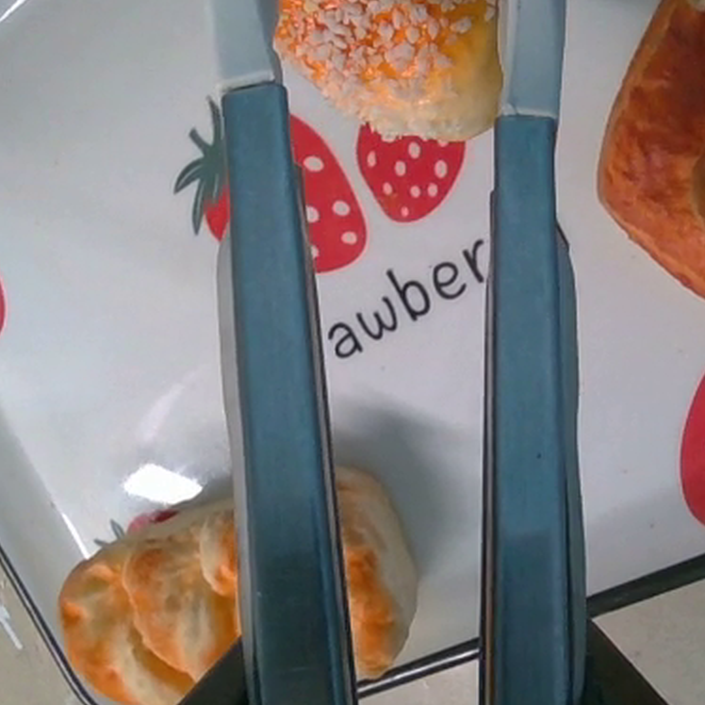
Is the gripper lined up with the sugared bun at (387, 23) to within 3.4 centimetres? True or false?
Answer:
false
Which do the jaws come closer to, the tray at (27, 89) or the croissant at (149, 607)?
Answer:
the croissant
Distance from the jaw tips to the sugared bun at (387, 23) along the approach axis in centimeters?
Answer:
~6.9 centimetres
